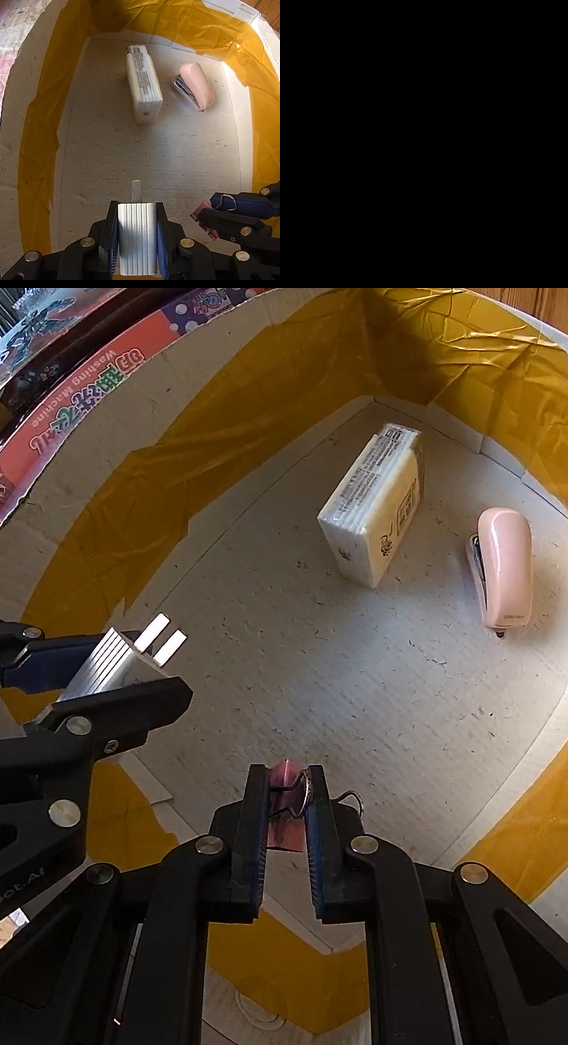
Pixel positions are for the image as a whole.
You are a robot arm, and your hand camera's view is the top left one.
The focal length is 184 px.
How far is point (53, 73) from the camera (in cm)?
13.2
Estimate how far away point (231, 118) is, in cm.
22.8
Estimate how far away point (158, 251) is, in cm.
9.0
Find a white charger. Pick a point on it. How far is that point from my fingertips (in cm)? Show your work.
Where the fingertips would meet: at (134, 207), depth: about 13.1 cm
White charger: at (137, 242), depth: about 9.3 cm
Ahead = object depth - fingertip depth = 9.3 - 13.1 = -3.8 cm
Right of the fingertips: about 0.1 cm
Down from the fingertips: about 1.0 cm
Total distance = sqrt(ahead^2 + right^2 + down^2) = sqrt((-3.8)^2 + 0.1^2 + 1.0^2) = 3.9 cm
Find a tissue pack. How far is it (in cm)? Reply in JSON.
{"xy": [144, 87], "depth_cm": 15.6}
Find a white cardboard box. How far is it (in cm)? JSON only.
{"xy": [39, 60], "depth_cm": 10.5}
